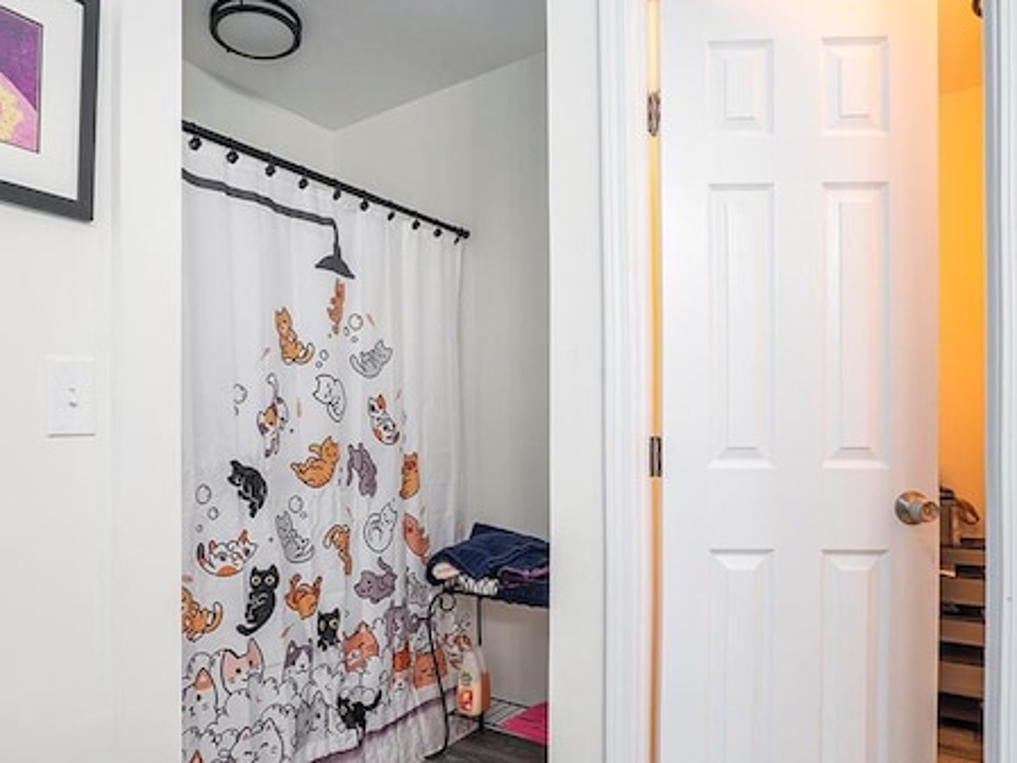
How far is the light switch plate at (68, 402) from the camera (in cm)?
115.8
